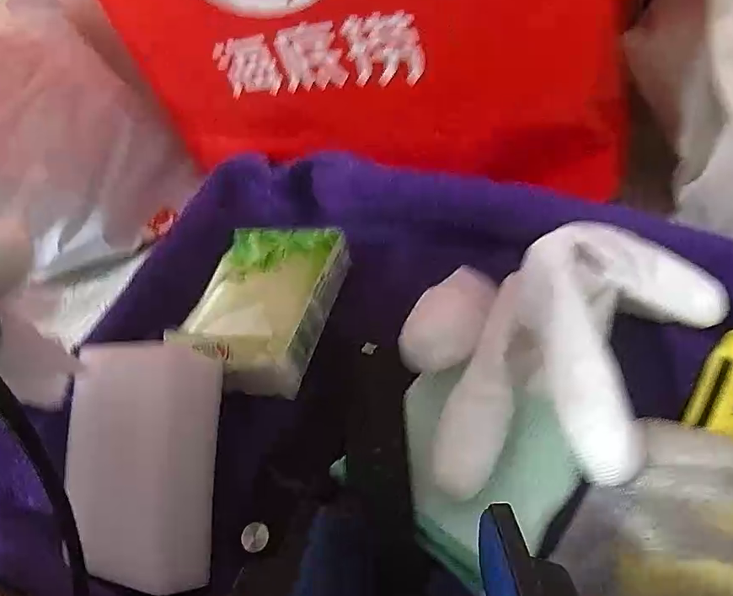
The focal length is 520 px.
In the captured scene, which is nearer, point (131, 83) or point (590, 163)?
point (590, 163)

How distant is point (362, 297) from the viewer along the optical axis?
0.215 meters

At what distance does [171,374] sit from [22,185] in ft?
0.603

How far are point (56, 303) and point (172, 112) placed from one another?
0.492 ft

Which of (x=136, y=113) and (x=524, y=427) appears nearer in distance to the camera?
(x=524, y=427)

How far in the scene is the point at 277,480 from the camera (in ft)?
0.561

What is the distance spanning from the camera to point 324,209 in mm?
238

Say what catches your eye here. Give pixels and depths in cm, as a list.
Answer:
- white sponge block (141, 462): 14.5 cm
- green tissue pack (276, 310): 18.7 cm
- mint cloth (495, 479): 14.3 cm

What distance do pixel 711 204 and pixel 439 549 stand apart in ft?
0.535

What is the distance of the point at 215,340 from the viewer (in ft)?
0.592

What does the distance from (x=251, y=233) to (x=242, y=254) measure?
14 millimetres

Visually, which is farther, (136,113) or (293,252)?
(136,113)

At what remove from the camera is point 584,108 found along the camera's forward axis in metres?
0.160

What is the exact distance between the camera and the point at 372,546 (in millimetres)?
144

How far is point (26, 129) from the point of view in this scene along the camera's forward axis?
23.2 cm

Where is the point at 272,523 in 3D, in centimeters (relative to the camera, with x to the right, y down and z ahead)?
(-3.3, 7.5, 16.1)

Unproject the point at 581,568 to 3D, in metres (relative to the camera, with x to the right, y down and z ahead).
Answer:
(0.057, 0.071, 0.116)

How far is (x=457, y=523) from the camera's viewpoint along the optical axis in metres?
0.141
